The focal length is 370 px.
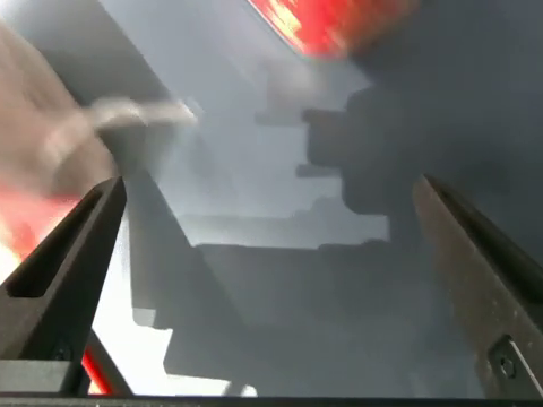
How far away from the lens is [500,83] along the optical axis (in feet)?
0.399

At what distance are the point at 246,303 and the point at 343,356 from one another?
34 mm

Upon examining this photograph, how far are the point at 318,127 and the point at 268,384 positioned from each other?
8.4cm

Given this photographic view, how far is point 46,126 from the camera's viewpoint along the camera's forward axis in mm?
110

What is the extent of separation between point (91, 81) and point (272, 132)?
6.8 cm

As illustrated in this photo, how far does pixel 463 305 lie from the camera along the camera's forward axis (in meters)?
0.097

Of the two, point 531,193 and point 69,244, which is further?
point 531,193

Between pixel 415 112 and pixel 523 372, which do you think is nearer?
pixel 523 372

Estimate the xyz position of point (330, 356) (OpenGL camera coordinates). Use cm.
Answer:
(1.8, -4.8, -11.8)

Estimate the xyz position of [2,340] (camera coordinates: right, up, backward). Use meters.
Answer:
(-0.049, -0.025, -0.064)

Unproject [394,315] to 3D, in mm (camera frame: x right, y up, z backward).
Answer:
(37, -35, -118)

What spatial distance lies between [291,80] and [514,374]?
97 millimetres

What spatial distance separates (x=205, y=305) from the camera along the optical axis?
0.398 ft

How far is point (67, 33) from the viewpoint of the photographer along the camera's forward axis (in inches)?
5.16

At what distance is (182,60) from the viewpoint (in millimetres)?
127

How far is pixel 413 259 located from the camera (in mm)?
119

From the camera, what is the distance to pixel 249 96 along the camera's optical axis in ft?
0.410

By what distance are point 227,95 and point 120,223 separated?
57mm

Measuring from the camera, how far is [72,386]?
6.2 centimetres

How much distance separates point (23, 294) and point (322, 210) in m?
0.085

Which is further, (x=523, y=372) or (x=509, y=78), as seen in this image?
(x=509, y=78)
